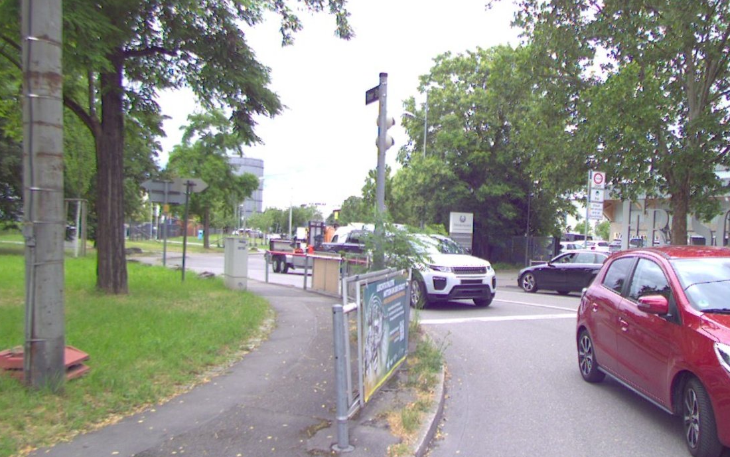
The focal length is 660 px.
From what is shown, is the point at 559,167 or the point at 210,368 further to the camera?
the point at 559,167

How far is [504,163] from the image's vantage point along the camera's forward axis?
38019mm

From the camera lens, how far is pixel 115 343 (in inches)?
273

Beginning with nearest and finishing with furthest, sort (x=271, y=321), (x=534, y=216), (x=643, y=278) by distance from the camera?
1. (x=643, y=278)
2. (x=271, y=321)
3. (x=534, y=216)

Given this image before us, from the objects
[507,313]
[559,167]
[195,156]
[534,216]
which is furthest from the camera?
[195,156]

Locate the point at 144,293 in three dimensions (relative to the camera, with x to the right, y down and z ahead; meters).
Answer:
(-3.91, 1.13, 12.02)

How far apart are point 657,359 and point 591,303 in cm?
173

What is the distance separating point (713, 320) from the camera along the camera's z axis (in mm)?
4622

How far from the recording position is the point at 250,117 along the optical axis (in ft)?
42.7

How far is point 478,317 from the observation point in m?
12.1

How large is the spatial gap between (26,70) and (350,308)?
2.95 m

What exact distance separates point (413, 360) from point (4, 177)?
87.3 feet

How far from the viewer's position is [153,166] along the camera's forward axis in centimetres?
4594

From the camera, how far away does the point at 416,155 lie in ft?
129

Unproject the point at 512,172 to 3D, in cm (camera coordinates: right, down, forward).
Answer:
(871, -318, 3845)

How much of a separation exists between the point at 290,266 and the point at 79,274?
1519cm

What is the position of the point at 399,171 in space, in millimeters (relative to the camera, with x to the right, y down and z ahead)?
(2134, -3233, 39215)

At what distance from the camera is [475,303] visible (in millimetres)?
14522

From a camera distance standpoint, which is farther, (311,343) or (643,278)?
(311,343)

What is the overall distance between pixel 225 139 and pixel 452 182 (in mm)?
31096

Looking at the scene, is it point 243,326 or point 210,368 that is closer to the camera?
point 210,368

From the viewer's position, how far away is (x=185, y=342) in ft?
23.6

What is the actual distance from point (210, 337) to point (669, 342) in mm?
5028
